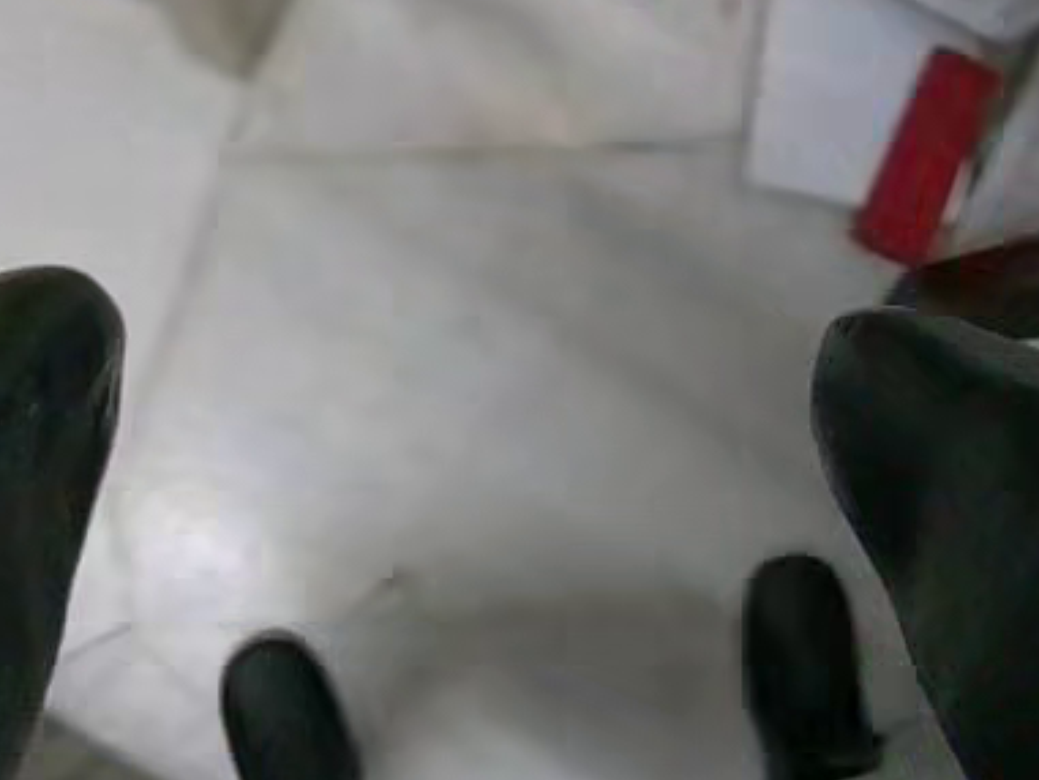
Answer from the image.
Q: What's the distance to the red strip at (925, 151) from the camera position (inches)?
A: 26.1 in
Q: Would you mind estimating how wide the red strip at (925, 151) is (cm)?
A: 4.2 cm
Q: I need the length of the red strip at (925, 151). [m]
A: 0.130 m
